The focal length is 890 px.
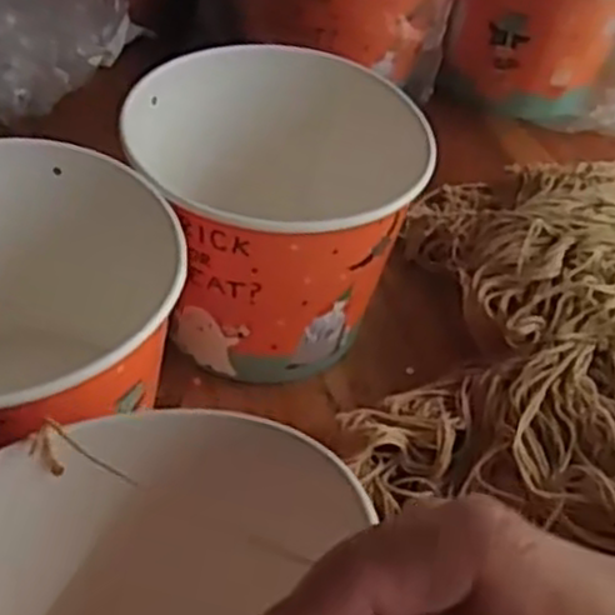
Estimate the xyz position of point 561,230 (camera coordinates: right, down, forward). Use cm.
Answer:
(14.7, -4.5, 52.3)

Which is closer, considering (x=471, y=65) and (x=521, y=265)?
(x=521, y=265)

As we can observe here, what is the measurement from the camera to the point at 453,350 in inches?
21.27

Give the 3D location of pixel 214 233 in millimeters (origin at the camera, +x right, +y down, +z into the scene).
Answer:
(-45, -36, 420)

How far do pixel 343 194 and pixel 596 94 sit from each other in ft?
0.905

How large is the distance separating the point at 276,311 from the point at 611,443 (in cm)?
17.3

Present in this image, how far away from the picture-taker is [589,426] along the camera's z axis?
44.2 cm

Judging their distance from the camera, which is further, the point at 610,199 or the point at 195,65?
the point at 610,199

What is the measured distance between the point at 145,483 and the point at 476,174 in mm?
423

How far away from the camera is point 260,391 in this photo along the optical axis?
0.508 meters

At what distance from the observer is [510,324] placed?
488mm

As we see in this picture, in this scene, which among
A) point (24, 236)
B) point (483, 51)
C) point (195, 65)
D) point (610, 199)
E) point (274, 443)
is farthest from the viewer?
point (483, 51)

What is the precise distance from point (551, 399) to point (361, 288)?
0.363 ft

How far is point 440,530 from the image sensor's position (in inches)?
6.27

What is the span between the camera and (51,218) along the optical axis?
44.3cm

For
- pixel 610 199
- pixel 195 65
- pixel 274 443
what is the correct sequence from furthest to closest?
pixel 610 199
pixel 195 65
pixel 274 443

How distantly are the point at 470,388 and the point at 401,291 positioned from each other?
114 millimetres

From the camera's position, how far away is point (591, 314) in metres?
0.484

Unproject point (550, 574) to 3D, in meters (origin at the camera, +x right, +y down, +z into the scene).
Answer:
(0.041, 0.045, 0.158)

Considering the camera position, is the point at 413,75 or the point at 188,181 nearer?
the point at 188,181

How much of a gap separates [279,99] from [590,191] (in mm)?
203

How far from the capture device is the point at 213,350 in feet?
1.629

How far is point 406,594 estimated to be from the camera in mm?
160
